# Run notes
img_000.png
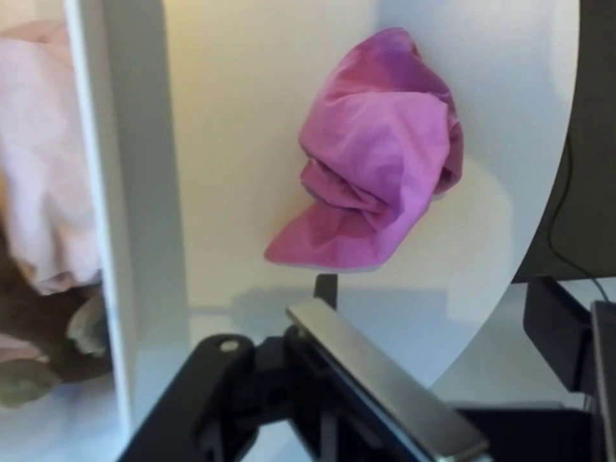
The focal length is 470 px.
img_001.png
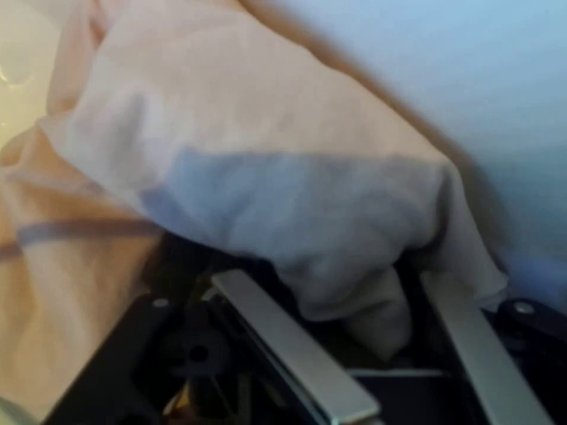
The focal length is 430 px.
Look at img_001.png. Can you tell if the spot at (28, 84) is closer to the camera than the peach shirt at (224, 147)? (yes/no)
no
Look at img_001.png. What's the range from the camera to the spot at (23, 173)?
I'd say 135 millimetres.
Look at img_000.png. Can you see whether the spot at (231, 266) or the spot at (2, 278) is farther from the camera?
That's the spot at (231, 266).
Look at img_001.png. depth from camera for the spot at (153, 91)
It's about 114 millimetres away.
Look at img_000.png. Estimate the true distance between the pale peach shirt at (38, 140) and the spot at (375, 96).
About 236 millimetres, straight-line.
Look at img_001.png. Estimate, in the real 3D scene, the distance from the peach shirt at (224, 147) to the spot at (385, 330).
About 66 millimetres, straight-line.
